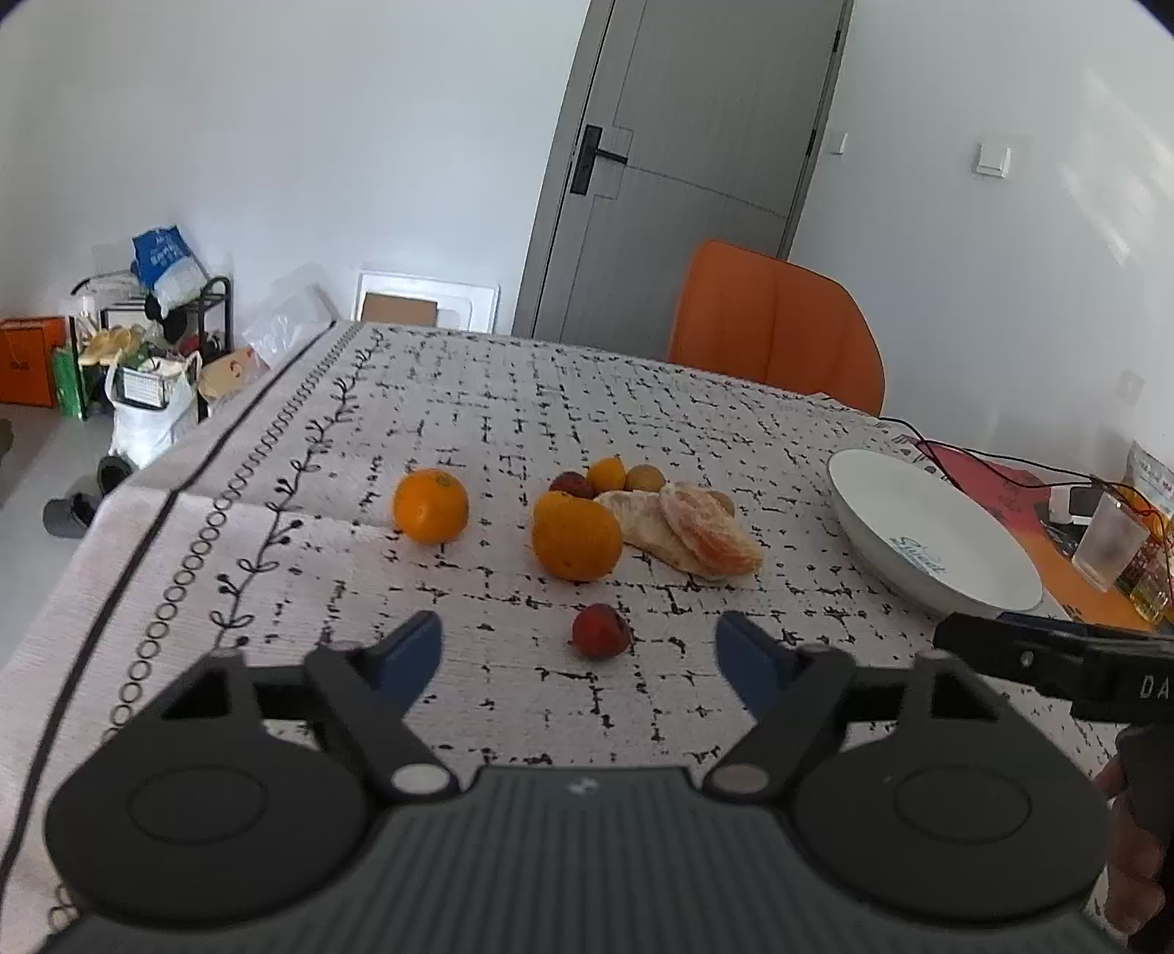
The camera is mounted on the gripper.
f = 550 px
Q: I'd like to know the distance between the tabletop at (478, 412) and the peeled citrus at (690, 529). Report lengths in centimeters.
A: About 19.4 cm apart.
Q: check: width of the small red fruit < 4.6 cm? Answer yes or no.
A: Yes
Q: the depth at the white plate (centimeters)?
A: It's roughly 39.0 cm from the lens.
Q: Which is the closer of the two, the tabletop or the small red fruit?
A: The closer one is the small red fruit.
